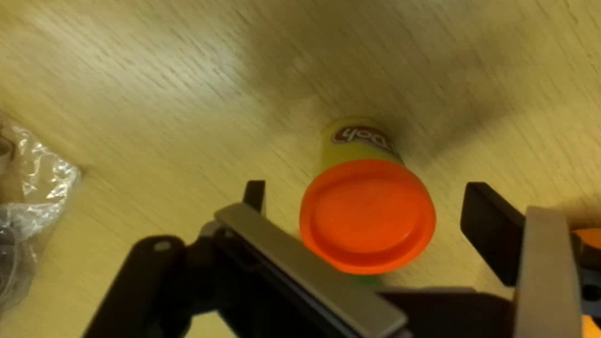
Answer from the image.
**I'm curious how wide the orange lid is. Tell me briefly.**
Around 5.0 cm, I'd say.

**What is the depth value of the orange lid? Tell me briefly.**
About 15.3 cm.

